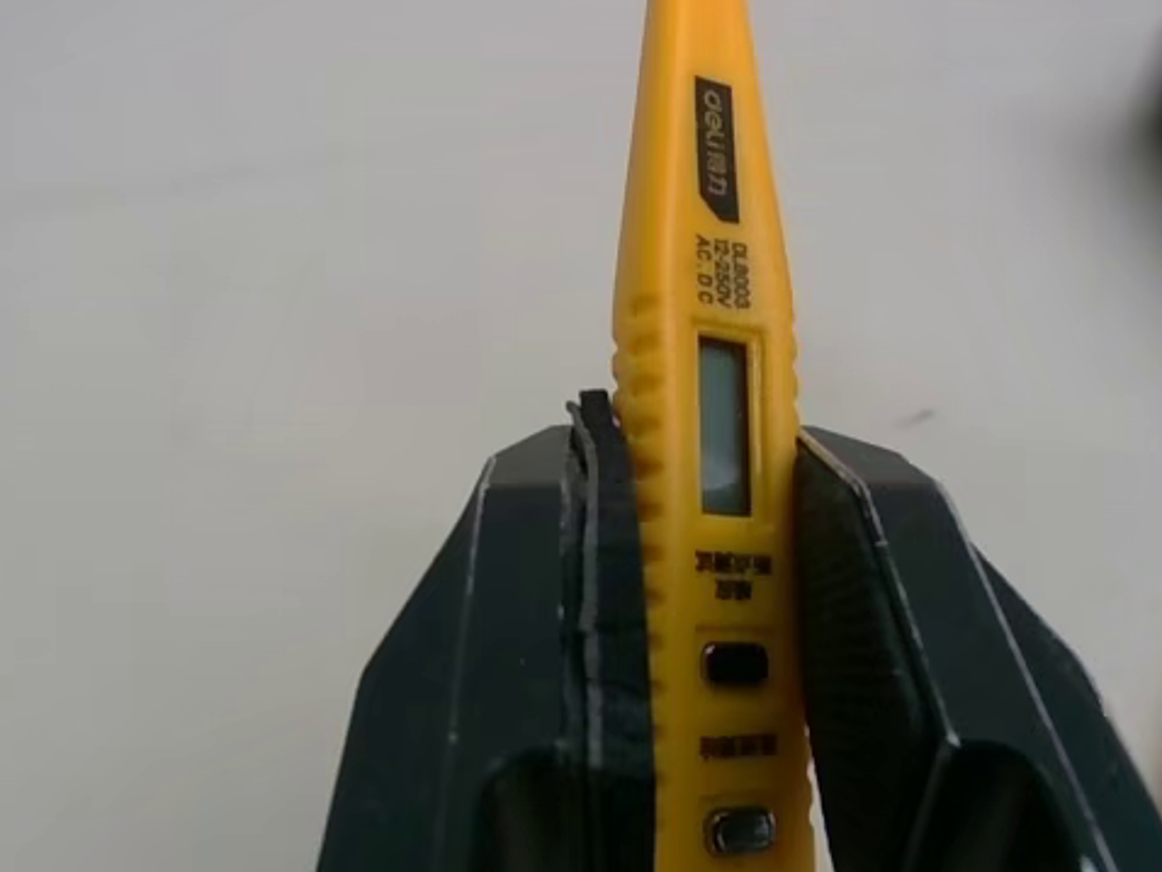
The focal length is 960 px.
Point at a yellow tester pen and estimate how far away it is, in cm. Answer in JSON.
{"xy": [703, 302], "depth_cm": 8.6}
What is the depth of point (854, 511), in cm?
7.1
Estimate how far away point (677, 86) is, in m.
0.092
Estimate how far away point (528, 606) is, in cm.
6.3
